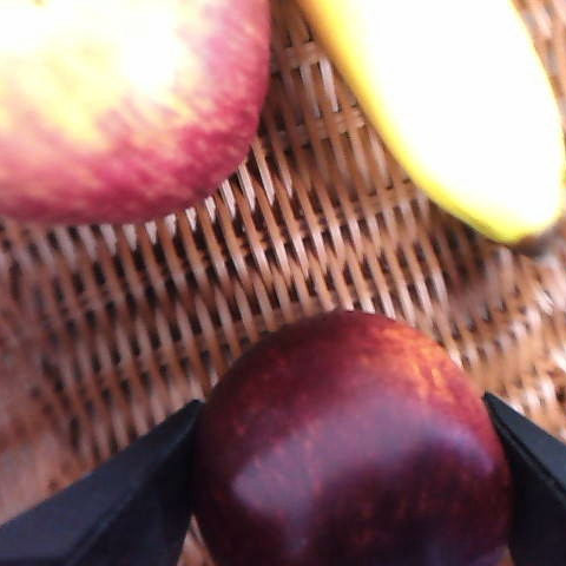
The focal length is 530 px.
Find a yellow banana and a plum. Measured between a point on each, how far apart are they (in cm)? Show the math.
Yellow banana: at (443, 106), depth ~ 10.7 cm
Plum: at (349, 442), depth ~ 8.5 cm
Gap in the image plane ~ 6.3 cm
Depth gap = 10.7 - 8.5 = 2.2 cm
Distance = sqrt(gap in the image plane**2 + depth gap**2) = sqrt(6.3**2 + 2.2**2) = 6.7 cm
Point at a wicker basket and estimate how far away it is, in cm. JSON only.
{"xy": [315, 236], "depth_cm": 14.5}
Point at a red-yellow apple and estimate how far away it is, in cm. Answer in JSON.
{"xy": [103, 106], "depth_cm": 7.7}
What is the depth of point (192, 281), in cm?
14.3
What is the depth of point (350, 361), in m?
0.095
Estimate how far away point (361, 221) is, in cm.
14.7
